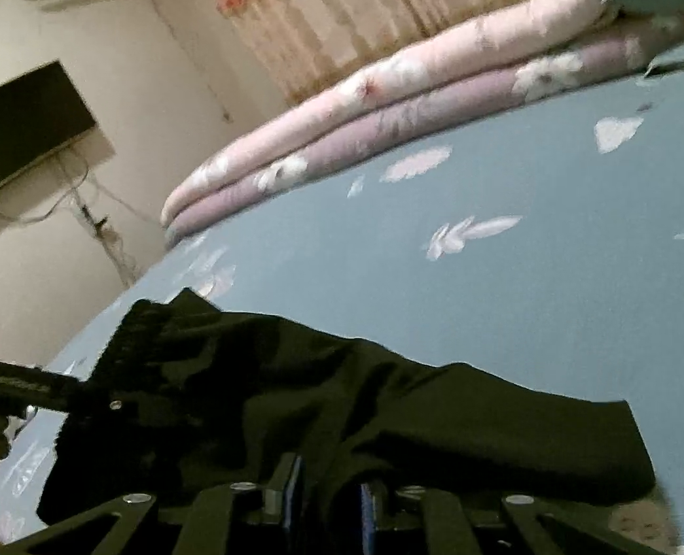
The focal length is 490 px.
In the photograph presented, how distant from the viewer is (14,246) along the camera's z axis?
1656 mm

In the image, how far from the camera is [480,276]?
16.92 inches

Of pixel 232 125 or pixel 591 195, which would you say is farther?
pixel 232 125

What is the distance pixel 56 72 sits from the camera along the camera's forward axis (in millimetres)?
1820

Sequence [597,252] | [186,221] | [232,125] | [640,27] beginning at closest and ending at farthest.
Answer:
[597,252]
[640,27]
[186,221]
[232,125]

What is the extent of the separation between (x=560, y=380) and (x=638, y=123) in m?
0.47

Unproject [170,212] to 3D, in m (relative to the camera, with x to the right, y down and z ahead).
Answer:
(-0.614, -0.248, 1.685)

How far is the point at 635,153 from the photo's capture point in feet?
1.56

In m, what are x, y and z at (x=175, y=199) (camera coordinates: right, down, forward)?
(-0.584, -0.288, 1.648)

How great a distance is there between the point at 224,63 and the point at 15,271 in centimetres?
176.6

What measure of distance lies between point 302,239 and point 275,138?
0.62 metres

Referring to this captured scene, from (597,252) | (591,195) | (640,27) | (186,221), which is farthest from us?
(186,221)

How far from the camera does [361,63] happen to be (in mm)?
2456

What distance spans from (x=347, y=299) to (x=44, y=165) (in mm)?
1892

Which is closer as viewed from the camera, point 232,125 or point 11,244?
point 11,244

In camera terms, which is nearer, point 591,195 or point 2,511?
point 591,195

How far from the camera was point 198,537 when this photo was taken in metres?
0.07

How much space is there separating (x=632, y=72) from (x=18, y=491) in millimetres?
1308

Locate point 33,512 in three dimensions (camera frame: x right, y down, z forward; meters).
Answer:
(-0.412, 0.295, 0.494)

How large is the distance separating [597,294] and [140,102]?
8.063 ft

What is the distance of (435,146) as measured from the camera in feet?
3.04

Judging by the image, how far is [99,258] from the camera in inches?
76.40

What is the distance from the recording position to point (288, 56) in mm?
2616
